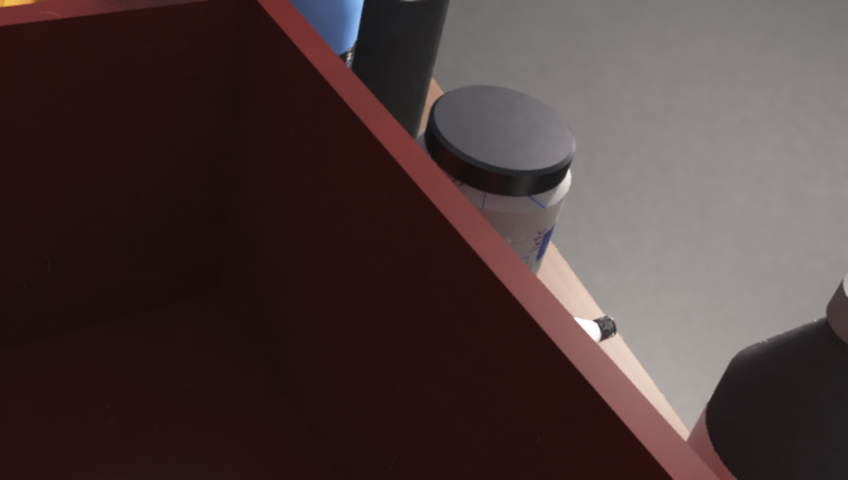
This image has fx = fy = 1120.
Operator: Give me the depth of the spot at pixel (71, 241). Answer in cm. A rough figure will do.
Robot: 48
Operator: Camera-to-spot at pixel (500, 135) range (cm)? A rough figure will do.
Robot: 50
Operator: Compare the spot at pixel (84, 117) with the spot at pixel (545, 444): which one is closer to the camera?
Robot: spot at pixel (545, 444)
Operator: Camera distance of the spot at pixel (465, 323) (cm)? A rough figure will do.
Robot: 37
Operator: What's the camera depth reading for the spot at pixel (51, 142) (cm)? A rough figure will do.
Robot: 44
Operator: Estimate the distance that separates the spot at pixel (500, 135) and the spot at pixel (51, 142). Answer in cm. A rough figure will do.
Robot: 19
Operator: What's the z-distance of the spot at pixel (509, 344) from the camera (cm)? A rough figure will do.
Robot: 35
